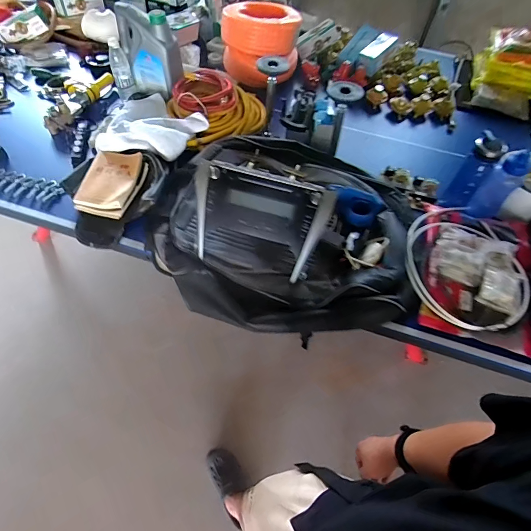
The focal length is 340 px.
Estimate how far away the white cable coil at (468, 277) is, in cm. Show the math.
Edges: (405, 267), (529, 267)
True size ~ 33.0 cm
Size in pixels = 529 - 405 = 124 px
Distance from the camera = focal length * true size / size in pixels = 340 * 33.0 / 124 = 90.5 cm
